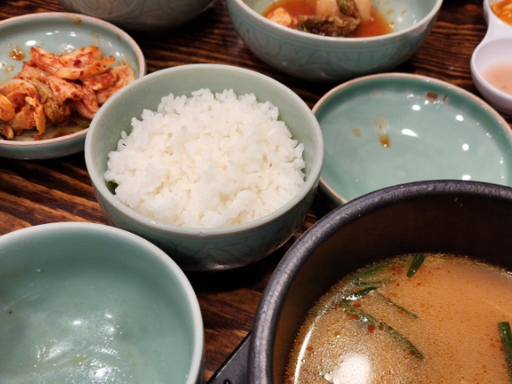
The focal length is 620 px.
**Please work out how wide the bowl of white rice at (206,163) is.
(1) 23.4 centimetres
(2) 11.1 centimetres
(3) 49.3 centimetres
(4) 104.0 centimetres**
2

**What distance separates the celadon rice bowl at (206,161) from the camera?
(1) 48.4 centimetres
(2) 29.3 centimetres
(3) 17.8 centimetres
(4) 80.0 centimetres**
2

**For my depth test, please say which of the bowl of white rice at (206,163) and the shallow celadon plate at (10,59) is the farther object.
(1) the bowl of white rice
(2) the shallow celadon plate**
2

